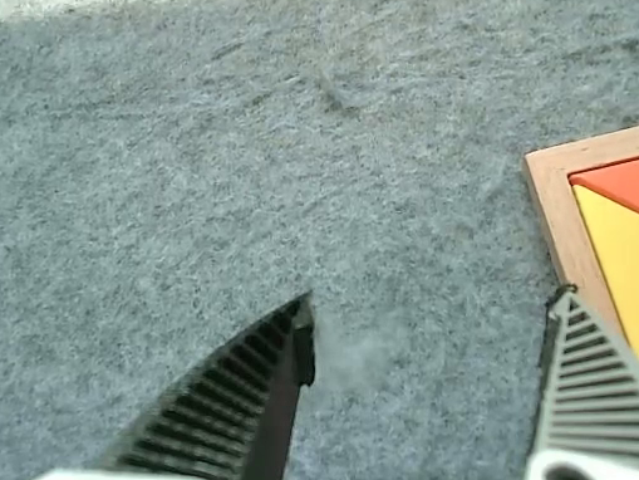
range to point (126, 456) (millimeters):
85
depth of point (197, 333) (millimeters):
186
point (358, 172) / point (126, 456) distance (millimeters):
124
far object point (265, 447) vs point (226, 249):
point (226, 249)
